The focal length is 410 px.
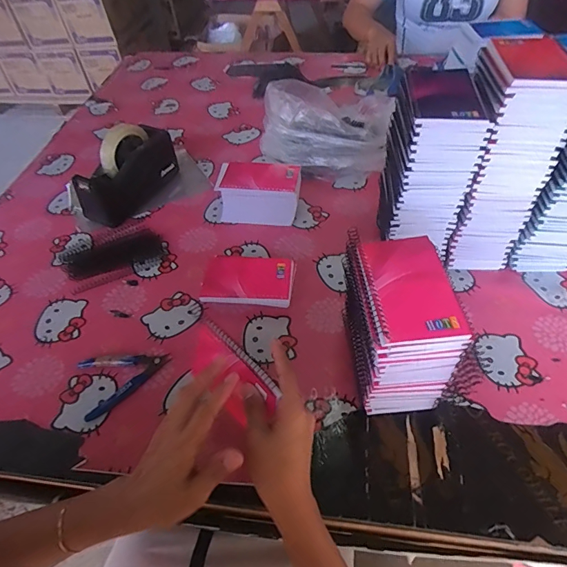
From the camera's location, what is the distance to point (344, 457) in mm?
473

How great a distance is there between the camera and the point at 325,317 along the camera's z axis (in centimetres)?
59.8

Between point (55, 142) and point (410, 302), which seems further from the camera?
point (55, 142)

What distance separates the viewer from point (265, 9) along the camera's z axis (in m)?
2.250

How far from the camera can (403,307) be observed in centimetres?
39.5

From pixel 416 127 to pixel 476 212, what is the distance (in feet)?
0.581

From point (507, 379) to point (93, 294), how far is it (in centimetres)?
61.9

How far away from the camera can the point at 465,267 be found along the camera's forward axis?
647mm

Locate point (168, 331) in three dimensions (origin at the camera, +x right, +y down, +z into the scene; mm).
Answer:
(-169, 71, 598)

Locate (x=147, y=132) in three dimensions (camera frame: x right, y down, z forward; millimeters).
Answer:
(-265, -293, 788)

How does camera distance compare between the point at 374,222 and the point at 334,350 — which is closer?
the point at 334,350

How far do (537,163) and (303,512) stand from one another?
494 millimetres

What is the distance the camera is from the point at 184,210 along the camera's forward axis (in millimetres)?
782

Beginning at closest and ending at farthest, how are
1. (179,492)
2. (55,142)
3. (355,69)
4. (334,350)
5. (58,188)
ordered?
(179,492), (334,350), (58,188), (55,142), (355,69)

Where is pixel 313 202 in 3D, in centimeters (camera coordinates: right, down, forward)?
(5.8, -15.6, 78.1)

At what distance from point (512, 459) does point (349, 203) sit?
49.1 cm

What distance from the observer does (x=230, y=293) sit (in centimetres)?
58.8

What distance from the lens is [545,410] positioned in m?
0.498

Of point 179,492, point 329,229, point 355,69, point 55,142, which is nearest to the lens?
point 179,492

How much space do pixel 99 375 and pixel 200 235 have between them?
299 mm

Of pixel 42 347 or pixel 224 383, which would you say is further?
pixel 42 347

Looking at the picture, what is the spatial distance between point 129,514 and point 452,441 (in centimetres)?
35.9

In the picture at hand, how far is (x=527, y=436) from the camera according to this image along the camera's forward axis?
48.0 centimetres
